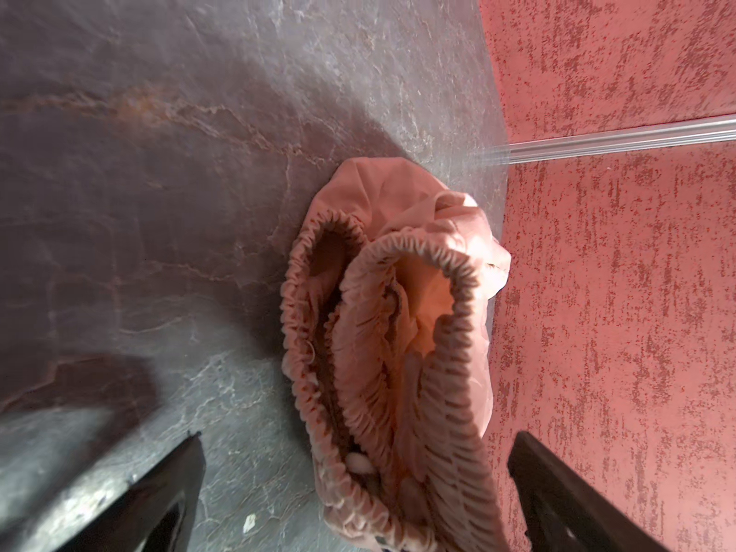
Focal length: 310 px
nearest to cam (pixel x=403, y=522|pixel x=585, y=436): pixel x=403, y=522
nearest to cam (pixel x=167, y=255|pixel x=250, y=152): pixel x=167, y=255
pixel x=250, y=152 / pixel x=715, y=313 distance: 83.7 cm
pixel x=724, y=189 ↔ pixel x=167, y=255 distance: 91.2 cm
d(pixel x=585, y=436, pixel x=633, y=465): 8.1 cm
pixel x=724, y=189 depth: 61.1 cm
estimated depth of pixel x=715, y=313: 59.2 cm
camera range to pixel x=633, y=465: 61.4 cm
